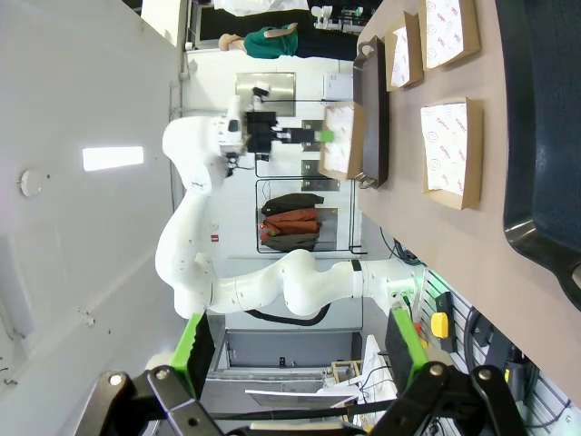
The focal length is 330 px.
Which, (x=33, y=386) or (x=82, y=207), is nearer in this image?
(x=33, y=386)

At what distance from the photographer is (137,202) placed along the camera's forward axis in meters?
3.202

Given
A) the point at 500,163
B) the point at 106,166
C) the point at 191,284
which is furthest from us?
the point at 106,166

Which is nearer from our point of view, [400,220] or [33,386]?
[400,220]

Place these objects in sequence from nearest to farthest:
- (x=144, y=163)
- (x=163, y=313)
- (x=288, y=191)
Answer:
(x=144, y=163) < (x=163, y=313) < (x=288, y=191)

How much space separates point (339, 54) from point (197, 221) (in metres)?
2.678

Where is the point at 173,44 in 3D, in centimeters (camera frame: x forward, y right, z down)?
(386.5, -162.5, -249.8)

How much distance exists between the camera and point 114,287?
2.689 m

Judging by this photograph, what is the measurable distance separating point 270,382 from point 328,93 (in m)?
4.242

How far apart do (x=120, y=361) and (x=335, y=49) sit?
3.566 m

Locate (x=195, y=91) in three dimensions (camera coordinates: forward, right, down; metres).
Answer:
(4.309, -1.374, -1.928)

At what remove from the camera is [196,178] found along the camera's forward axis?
673 millimetres

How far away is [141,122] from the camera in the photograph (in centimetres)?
317.3

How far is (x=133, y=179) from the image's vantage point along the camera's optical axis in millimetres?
3107

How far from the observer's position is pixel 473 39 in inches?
12.77

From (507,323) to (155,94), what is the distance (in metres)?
4.055

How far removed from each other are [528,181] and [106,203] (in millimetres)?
2971

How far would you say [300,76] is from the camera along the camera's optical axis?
4230 millimetres

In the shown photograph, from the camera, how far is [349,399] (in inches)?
43.16

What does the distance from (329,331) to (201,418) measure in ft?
16.309

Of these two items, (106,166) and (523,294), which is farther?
(106,166)

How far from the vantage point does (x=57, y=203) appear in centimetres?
189.3

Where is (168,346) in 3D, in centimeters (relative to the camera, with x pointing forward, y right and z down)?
(386.3, -159.4, 155.6)
